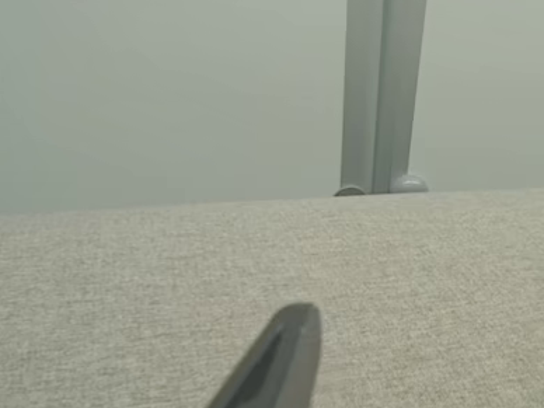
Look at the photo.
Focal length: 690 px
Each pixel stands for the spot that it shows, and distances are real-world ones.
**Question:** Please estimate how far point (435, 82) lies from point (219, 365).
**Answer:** 44.8 cm

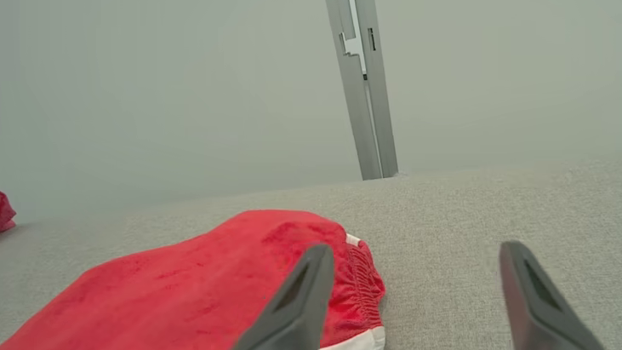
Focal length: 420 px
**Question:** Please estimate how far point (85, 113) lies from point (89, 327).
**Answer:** 64.3 cm

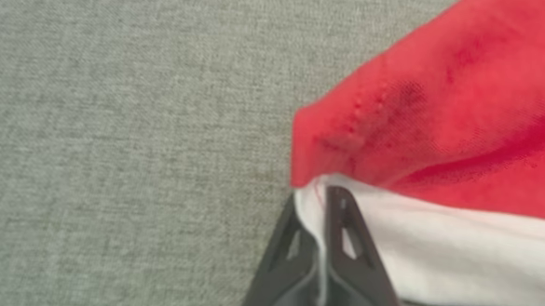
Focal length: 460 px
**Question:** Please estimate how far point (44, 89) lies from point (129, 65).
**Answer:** 2.3 cm

